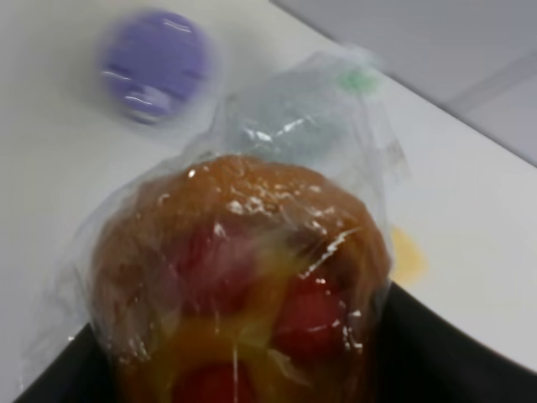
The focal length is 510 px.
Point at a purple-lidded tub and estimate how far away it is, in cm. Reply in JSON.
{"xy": [155, 65], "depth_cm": 41.3}
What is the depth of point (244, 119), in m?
0.416
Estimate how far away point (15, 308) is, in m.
0.364
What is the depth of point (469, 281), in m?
0.425
